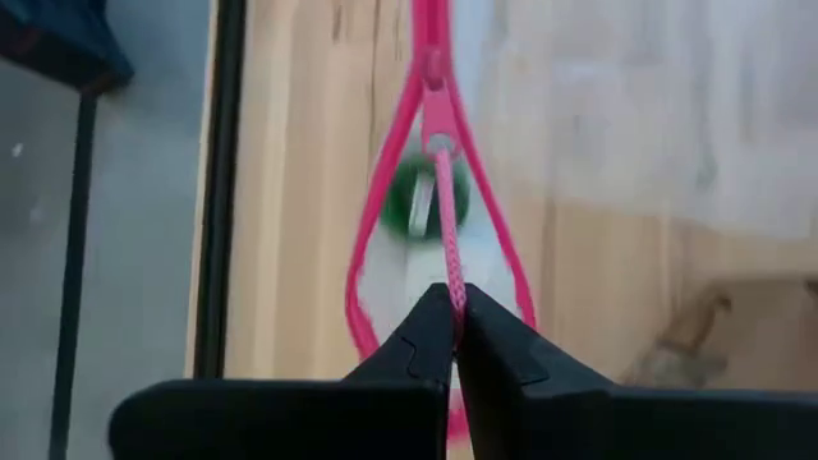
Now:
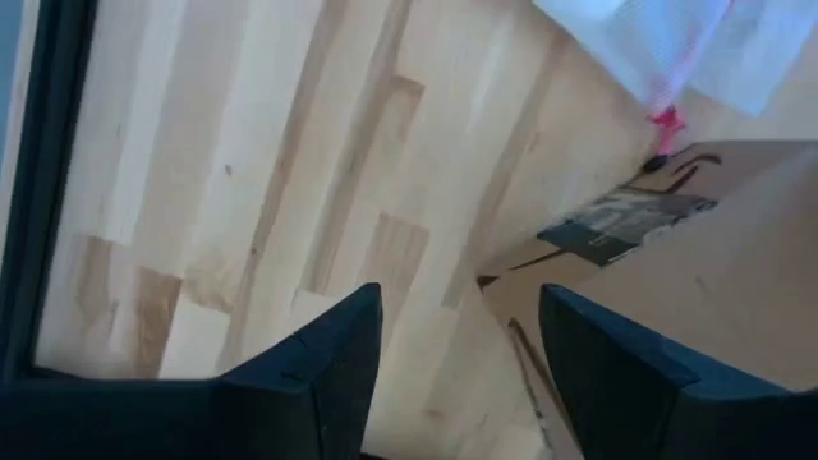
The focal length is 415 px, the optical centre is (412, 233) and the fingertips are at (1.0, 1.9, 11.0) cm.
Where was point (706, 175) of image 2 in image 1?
[720, 325]
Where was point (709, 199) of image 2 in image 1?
[721, 359]
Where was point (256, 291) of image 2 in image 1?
out of view
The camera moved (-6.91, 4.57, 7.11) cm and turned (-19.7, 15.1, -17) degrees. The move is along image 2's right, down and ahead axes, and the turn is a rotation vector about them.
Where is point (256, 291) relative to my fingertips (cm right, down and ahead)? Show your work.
Same point in image 1: out of view, so can't triangulate
Depth ≈ 33.1 cm
Right of the camera ≈ -12.6 cm
Down from the camera ≈ 4.7 cm
From the fingertips = (right, down, depth) − fingertips = (-12.6, 4.7, 33.1) − (1.0, 1.9, 11.0) = (-13.6, 2.8, 22.1) cm
Is that point where the fingertips would close? no
